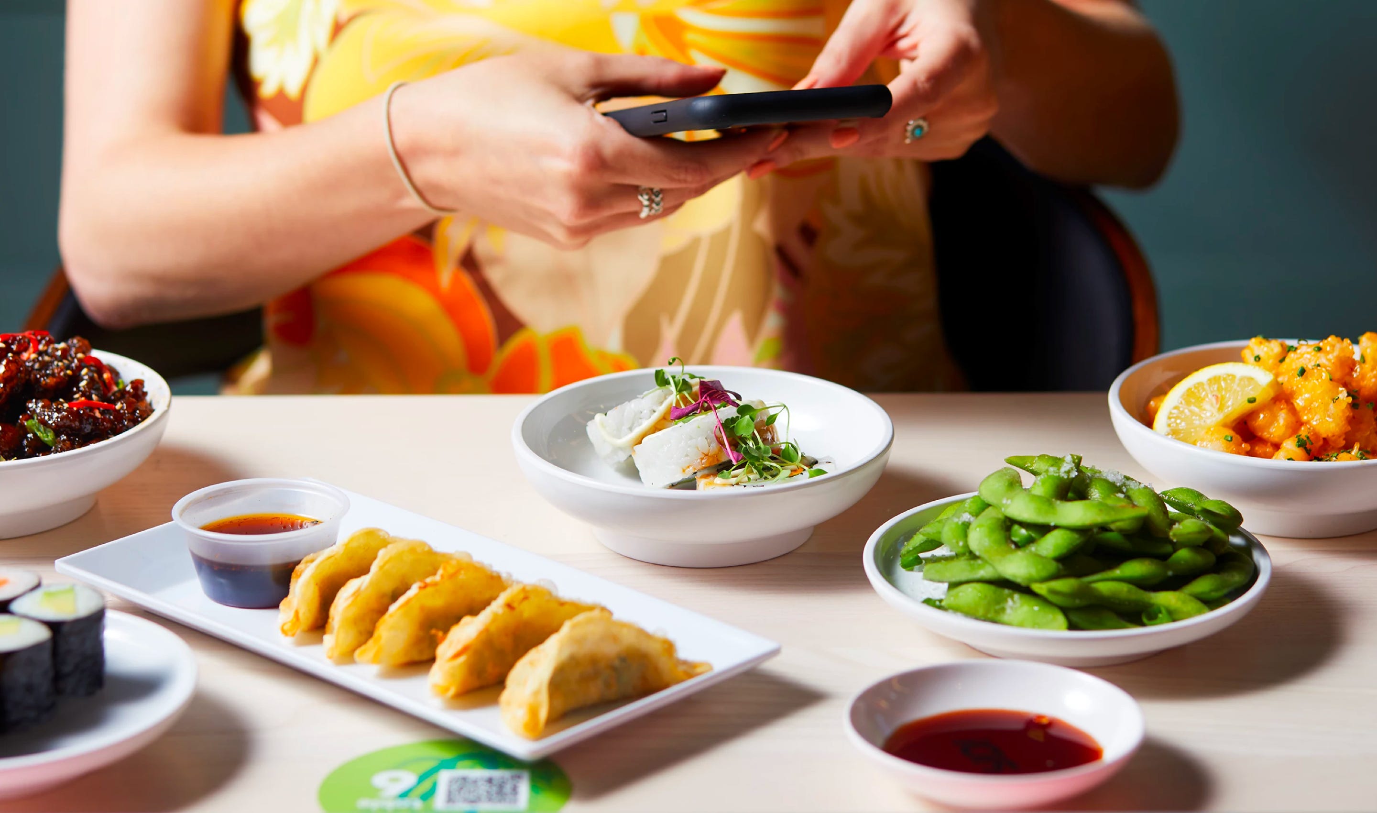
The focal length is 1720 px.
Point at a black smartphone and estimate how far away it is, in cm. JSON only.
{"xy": [756, 109], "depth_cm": 80.8}
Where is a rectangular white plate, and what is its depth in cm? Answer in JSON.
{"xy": [408, 690], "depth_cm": 66.4}
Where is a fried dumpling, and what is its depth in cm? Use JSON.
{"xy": [587, 670], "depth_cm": 64.3}
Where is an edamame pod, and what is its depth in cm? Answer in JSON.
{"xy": [1119, 597], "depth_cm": 67.3}
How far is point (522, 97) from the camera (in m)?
1.00
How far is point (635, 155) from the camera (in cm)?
94.3
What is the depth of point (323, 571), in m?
0.71
